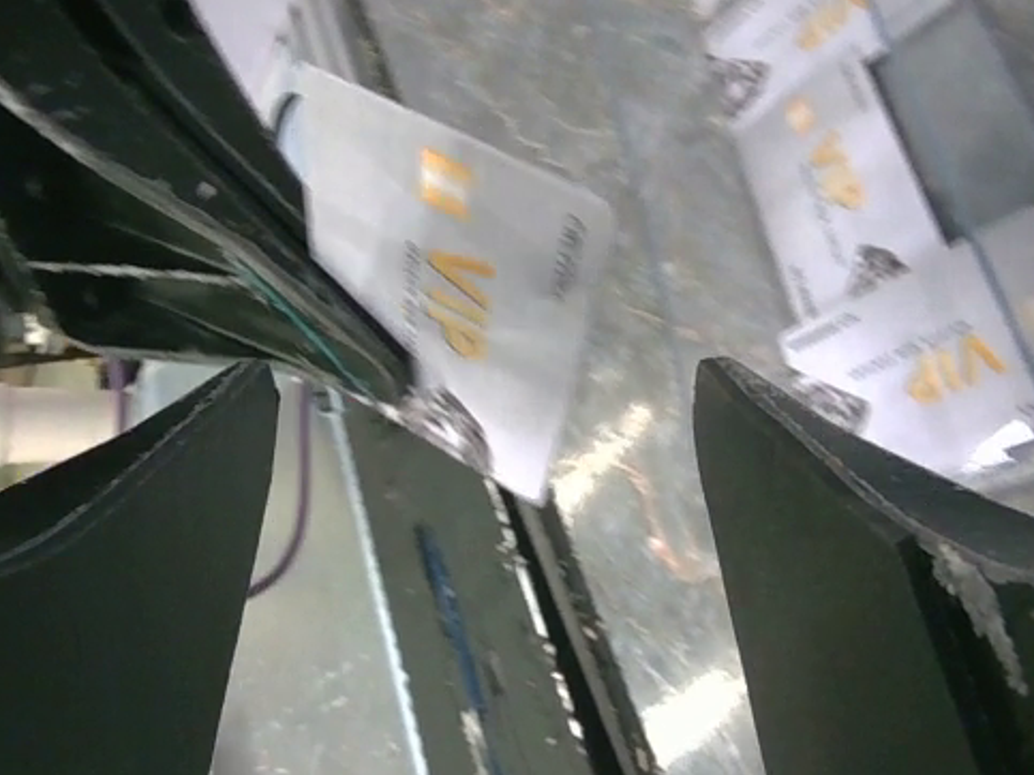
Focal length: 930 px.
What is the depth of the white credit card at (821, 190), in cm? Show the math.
Physical size ≈ 5.3 cm
Opposite edges: (763, 217), (905, 152)
Size in pixels = √((905 - 763)² + (217 - 152)²) = 156 px
Distance = focal length · physical size / size in pixels = 930 · 5.3 / 156 = 31.6 cm
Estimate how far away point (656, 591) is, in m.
0.345
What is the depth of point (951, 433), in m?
0.245
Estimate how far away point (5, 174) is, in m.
0.170
